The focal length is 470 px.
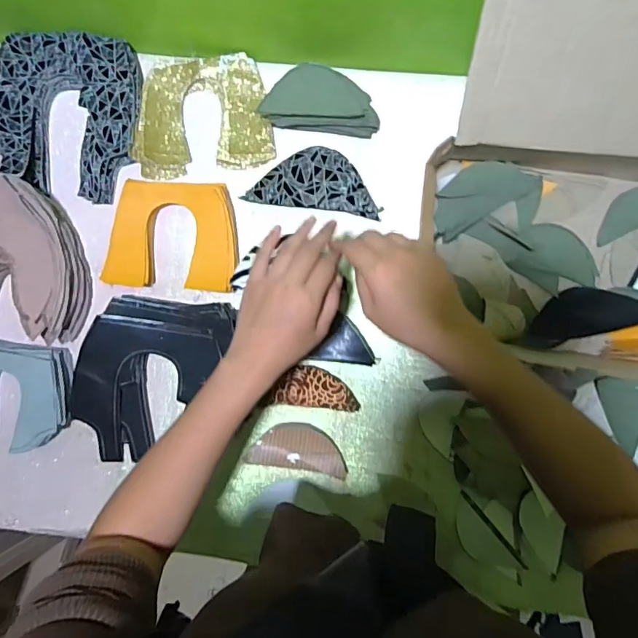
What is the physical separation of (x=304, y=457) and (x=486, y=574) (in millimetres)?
245

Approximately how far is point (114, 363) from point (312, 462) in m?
0.258

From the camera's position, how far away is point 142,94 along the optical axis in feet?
1.851

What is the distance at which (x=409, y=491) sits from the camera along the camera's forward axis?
546 mm

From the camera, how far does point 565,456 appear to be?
34.0cm

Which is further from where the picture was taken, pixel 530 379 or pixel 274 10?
pixel 274 10

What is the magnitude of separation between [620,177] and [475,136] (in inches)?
9.14

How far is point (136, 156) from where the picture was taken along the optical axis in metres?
0.555

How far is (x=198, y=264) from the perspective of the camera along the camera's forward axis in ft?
1.802

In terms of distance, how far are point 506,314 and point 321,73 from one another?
1.112ft

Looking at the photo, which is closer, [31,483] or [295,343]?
[295,343]

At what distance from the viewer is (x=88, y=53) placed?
1.785 ft

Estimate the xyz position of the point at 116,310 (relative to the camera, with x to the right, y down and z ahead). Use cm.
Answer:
(-23.6, -1.0, 54.2)

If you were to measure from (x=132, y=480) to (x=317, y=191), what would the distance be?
0.356 meters

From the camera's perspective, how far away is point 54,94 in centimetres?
57.9

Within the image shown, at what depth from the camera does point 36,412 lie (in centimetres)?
54.1

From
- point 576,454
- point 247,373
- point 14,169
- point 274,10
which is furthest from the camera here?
point 14,169

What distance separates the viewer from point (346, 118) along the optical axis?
53.4cm

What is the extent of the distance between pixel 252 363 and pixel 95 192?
13.23 inches

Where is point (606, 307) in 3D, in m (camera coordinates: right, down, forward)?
(0.316, -0.012, 0.513)

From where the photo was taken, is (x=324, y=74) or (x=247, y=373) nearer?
(x=247, y=373)

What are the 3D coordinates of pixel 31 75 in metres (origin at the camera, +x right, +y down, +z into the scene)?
(-0.347, -0.294, 0.563)

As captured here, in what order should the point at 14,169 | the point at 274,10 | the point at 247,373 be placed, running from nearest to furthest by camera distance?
the point at 247,373, the point at 274,10, the point at 14,169
